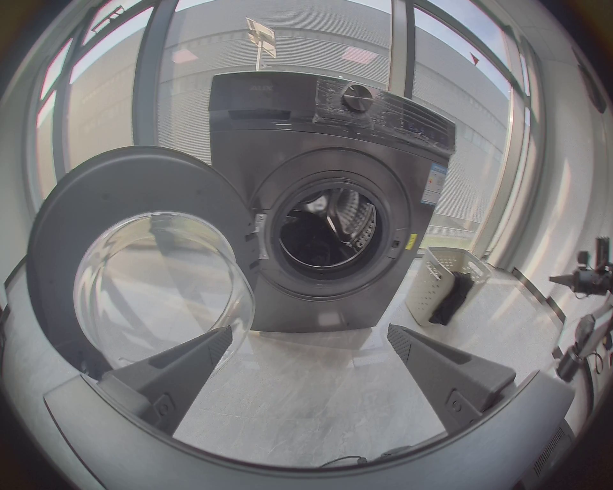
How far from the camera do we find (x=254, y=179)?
13.13 inches

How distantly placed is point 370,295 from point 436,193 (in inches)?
15.61

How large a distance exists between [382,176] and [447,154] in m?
0.202

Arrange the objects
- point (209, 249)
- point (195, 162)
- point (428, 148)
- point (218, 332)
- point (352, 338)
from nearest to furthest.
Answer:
point (218, 332), point (195, 162), point (209, 249), point (428, 148), point (352, 338)

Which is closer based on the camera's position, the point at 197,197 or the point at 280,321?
the point at 197,197

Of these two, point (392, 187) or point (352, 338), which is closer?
point (392, 187)

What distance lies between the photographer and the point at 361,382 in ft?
1.628

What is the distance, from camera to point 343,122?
0.276 meters

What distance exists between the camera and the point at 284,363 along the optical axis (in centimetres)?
55.1

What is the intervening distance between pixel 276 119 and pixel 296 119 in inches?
1.47

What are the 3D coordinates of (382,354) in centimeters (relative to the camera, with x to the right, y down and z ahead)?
(33.0, 47.3, 59.3)

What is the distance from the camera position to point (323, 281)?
514 millimetres

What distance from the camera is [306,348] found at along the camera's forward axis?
61.3cm

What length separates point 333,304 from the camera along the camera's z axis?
1.861 feet

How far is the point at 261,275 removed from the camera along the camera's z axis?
47.4 centimetres

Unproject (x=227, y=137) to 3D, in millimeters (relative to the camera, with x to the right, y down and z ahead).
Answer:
(-157, -216, 277)

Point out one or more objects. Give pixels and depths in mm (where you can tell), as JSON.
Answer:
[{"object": "basket", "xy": [440, 281], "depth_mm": 592}, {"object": "machine", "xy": [332, 192]}]

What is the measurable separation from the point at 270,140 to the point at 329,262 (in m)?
0.428
